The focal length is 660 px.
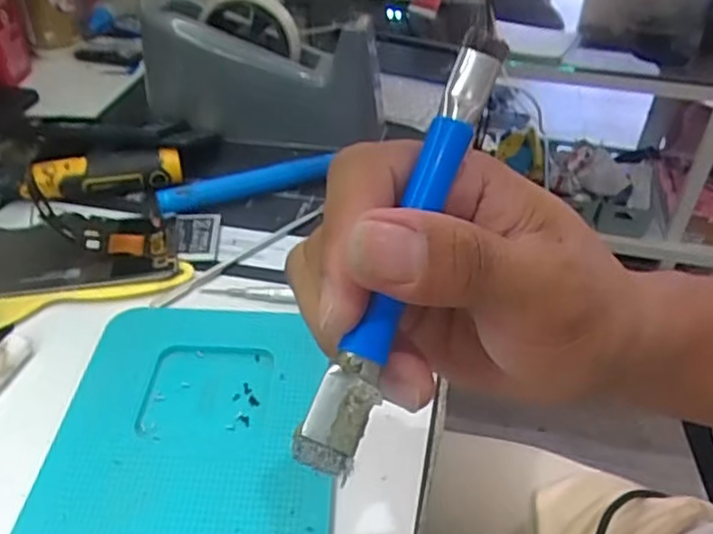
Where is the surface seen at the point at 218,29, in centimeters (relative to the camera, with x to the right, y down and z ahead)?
(-10.6, -18.2, 50.9)

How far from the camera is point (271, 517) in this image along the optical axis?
0.301 meters

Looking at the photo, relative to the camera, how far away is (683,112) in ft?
5.132

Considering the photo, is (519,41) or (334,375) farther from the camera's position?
(519,41)

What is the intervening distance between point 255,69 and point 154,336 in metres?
0.246

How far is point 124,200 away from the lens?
48.5 cm

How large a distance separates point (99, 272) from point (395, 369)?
0.970ft

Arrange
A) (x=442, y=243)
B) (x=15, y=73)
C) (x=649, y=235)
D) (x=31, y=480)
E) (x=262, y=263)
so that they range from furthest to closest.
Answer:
(x=649, y=235) → (x=15, y=73) → (x=262, y=263) → (x=31, y=480) → (x=442, y=243)

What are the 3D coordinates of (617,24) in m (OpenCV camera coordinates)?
(0.528, -0.490, 1.341)

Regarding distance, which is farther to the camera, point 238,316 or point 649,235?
point 649,235

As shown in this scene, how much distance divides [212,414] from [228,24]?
12.90 inches

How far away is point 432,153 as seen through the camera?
19.2 cm

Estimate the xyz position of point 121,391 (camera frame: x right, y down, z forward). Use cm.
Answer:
(-12.6, 6.7, 35.5)

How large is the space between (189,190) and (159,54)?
135mm

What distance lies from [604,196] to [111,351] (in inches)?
41.83

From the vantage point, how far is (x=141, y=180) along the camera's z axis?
0.484 meters

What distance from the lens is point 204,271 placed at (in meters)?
0.432

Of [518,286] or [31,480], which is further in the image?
[31,480]

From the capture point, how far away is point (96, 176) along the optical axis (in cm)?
47.5

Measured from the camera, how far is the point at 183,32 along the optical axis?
1.703 ft

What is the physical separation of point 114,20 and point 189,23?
23.3 centimetres

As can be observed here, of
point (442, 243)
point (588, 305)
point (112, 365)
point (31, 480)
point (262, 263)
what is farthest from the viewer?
point (262, 263)

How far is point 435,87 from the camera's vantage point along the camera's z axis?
632mm
